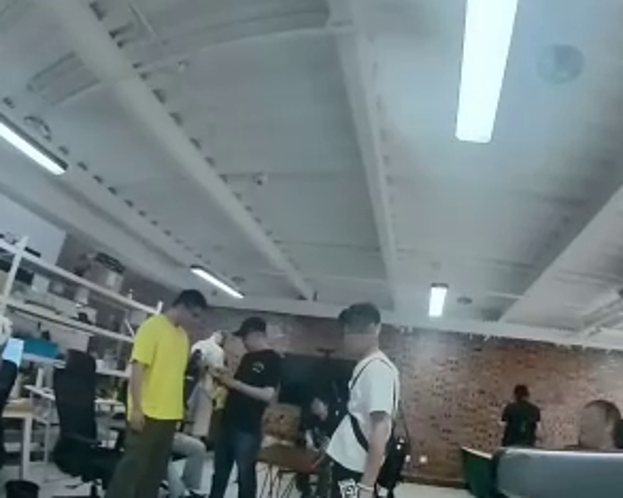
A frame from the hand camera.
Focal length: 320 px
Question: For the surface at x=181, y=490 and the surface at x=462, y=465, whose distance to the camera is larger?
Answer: the surface at x=462, y=465

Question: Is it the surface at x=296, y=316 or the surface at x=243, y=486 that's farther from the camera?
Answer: the surface at x=296, y=316

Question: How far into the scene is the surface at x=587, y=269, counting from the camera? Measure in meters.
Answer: 2.80 m

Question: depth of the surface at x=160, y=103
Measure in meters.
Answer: 2.40 m

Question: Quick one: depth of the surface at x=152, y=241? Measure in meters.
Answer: 4.42 m

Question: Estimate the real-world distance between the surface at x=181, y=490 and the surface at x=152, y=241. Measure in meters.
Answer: 3.11 m

